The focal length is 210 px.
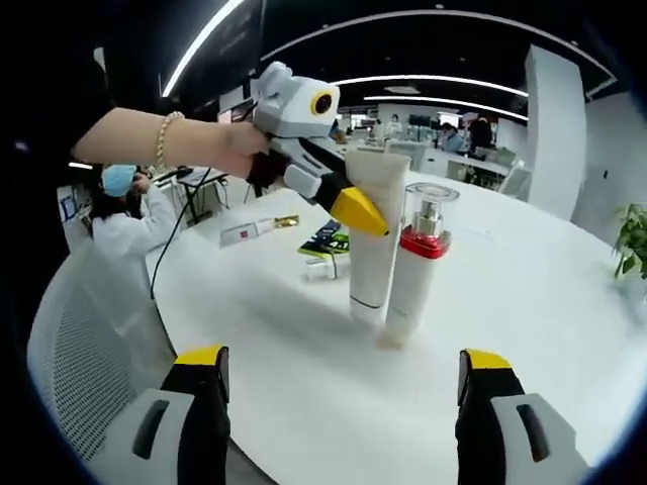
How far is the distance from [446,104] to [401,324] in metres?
6.612

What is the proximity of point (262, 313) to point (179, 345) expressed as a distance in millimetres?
131

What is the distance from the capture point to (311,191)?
17.1cm

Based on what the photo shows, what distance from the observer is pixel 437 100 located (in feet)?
14.226

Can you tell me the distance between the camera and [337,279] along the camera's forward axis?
12.65 inches

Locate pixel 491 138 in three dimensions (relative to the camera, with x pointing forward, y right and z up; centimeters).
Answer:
(286.8, 299.7, 218.1)

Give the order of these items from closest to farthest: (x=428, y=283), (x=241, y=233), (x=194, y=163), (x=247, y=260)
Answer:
1. (x=428, y=283)
2. (x=194, y=163)
3. (x=247, y=260)
4. (x=241, y=233)

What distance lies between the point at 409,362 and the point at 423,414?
0.063 meters

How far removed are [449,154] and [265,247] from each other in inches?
110.44

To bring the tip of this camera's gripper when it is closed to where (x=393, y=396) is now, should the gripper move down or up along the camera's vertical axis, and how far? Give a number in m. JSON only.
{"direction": "down", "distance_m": 0.083}

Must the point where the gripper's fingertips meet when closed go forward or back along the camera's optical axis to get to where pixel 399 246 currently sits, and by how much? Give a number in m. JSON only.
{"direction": "forward", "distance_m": 0.040}

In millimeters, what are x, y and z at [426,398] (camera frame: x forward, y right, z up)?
(157, 86, -142)

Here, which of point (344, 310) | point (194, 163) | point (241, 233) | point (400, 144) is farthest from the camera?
point (400, 144)

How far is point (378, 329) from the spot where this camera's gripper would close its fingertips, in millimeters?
122

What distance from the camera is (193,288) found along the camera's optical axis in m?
0.307

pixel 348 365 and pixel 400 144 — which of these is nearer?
pixel 348 365

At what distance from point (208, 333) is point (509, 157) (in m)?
4.054

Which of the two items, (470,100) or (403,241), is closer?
(403,241)

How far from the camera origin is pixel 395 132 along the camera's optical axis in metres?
5.089

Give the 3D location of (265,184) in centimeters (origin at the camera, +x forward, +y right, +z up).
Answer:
(22.2, -8.0, 7.6)

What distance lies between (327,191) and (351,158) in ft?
0.121

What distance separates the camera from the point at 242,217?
0.563 meters

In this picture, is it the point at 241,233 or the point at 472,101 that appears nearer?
the point at 241,233

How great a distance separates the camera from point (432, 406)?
14.8cm

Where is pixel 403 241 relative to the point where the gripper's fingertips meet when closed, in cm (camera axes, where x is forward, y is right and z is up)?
(3.4, 4.2, 6.3)

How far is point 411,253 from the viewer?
15.8cm

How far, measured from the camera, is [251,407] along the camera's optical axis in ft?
0.504
